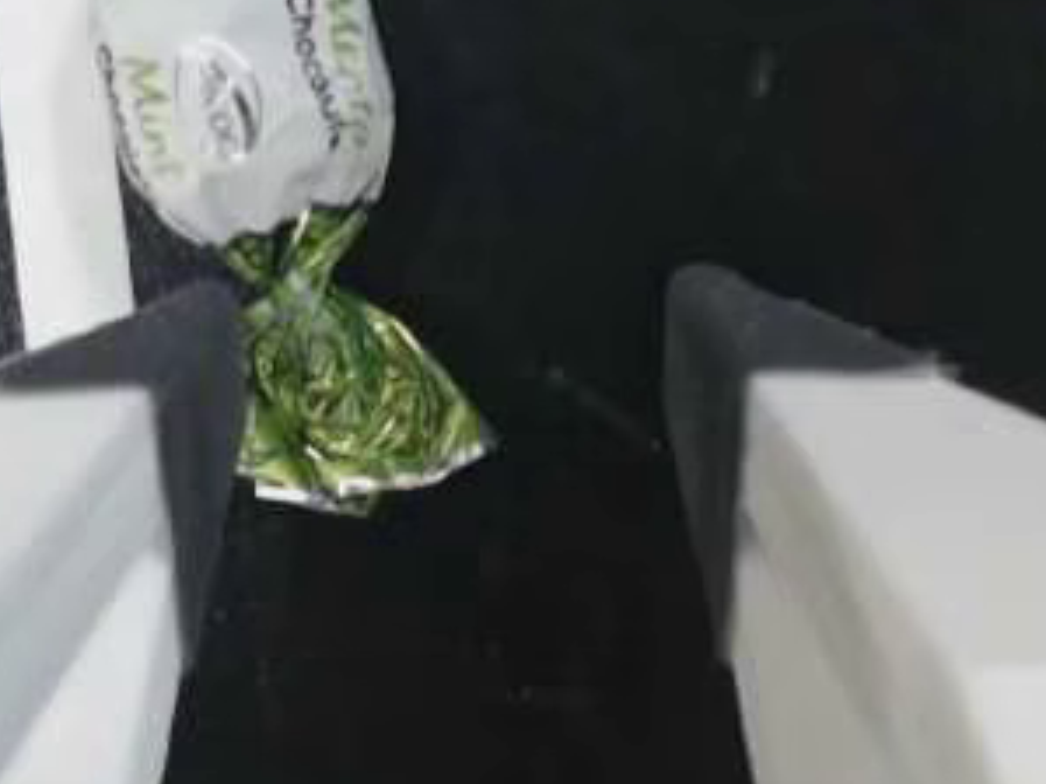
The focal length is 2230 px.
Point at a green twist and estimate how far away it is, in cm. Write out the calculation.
Position in the image: (358, 418)
Edge pixels: (256, 235), (383, 488)
Size in pixels = sqrt((383 - 256)**2 + (488 - 235)**2) = 283 px
Physical size ~ 2.0 cm
Distance = focal length * physical size / size in pixels = 2230 * 2.0 / 283 = 15.8 cm
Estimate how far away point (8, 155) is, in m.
0.17
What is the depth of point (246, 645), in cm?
17.3
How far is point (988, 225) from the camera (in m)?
0.17
